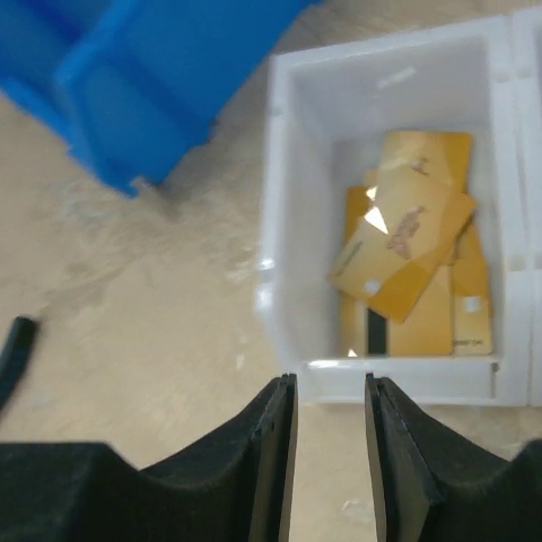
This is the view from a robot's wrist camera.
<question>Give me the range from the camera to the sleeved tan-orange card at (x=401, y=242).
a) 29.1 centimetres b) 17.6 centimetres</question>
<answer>a</answer>
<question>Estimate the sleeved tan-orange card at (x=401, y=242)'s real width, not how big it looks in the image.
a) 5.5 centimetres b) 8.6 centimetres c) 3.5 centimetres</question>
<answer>a</answer>
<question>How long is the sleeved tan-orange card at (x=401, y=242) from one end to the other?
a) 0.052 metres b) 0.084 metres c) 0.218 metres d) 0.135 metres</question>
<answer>b</answer>
